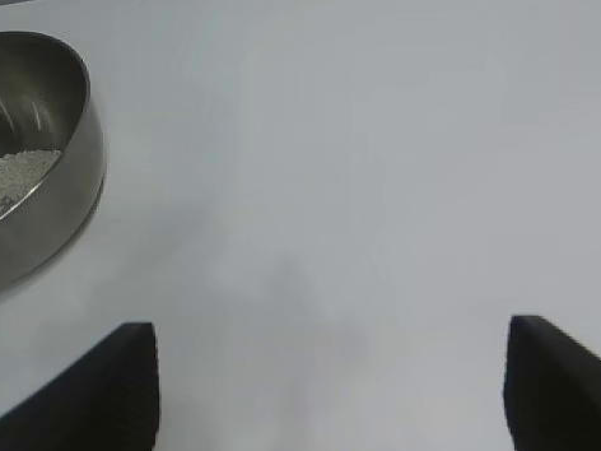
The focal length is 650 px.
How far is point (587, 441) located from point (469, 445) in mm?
239

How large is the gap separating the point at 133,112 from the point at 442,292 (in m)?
0.279

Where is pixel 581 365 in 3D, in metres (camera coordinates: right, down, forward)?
(0.042, 0.021, 0.098)

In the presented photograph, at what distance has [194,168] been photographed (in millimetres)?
457

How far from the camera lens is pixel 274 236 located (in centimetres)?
40.8

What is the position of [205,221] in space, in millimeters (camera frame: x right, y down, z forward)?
(-61, -3, 425)

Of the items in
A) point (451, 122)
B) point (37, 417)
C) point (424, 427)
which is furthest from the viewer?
point (451, 122)

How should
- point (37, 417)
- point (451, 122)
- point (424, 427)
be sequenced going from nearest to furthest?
1. point (37, 417)
2. point (424, 427)
3. point (451, 122)

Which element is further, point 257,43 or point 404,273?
point 257,43

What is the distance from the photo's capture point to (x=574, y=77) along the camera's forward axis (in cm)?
44.5

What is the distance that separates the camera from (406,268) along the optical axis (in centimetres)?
37.7

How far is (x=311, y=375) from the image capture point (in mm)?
347

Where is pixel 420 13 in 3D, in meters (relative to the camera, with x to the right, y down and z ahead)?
(0.097, -0.171, 0.518)

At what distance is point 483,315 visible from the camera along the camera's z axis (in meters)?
0.351

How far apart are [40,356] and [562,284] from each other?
29.4cm

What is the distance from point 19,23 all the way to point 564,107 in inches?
19.07

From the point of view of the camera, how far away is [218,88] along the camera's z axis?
50.6 cm

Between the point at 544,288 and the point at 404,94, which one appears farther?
the point at 404,94

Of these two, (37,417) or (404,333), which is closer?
(37,417)

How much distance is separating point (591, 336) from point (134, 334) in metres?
0.285

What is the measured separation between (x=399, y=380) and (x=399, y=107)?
204 millimetres

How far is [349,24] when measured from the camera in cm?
52.6

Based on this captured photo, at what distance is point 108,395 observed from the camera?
9.9cm
